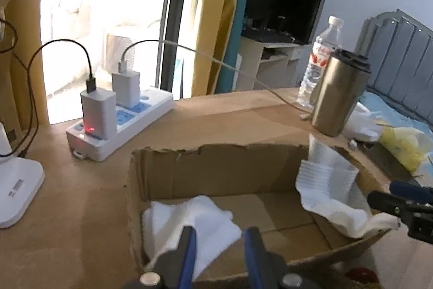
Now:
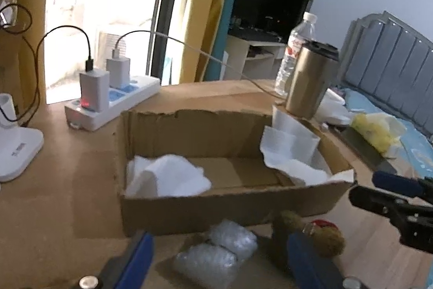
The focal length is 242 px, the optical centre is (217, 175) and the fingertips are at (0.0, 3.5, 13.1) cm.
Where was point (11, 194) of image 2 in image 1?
[12, 244]
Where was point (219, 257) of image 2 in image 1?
out of view
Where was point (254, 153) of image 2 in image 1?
[286, 187]
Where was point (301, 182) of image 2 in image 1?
[343, 229]
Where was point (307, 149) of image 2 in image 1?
[345, 182]
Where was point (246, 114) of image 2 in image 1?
[279, 146]
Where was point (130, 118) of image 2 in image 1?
[143, 158]
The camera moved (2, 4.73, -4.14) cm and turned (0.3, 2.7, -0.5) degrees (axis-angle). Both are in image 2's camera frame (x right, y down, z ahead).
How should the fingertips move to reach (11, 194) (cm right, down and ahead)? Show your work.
Same point in image 1: (12, 244)
Lens distortion: too large to triangulate
Depth ≈ 20.3 cm
Right of the camera ≈ -23.9 cm
Down from the camera ≈ 2.2 cm
Offset = (right, down, depth) - fingertips = (-23.9, 2.2, 20.3) - (0.0, 3.5, 13.1) = (-23.9, -1.3, 7.2) cm
If I closed now, would that point be between the fingertips? no
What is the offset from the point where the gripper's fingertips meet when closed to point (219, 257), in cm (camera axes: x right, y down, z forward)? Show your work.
Same point in image 1: out of view, so can't triangulate
Depth ≈ 18.6 cm
Right of the camera ≈ 0.2 cm
Down from the camera ≈ 6.6 cm
Offset = (right, down, depth) - fingertips = (0.2, 6.6, 18.6) - (0.0, 3.5, 13.1) = (0.2, 3.1, 5.5) cm
If I closed now, would that point be between the fingertips? no
